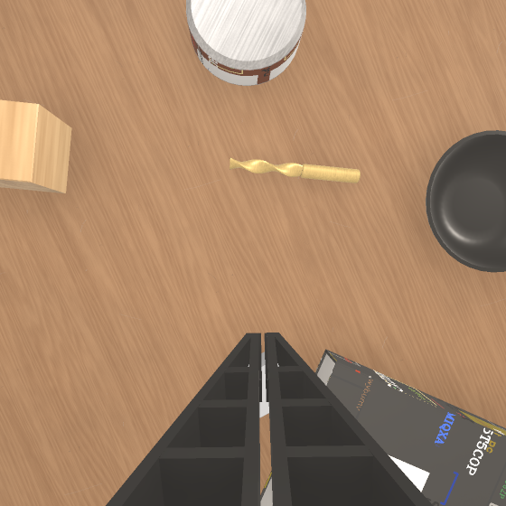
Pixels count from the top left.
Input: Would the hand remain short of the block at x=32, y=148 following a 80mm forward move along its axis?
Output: yes
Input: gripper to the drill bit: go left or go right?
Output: right
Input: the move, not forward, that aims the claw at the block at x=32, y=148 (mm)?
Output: 146mm to the left, 55mm up
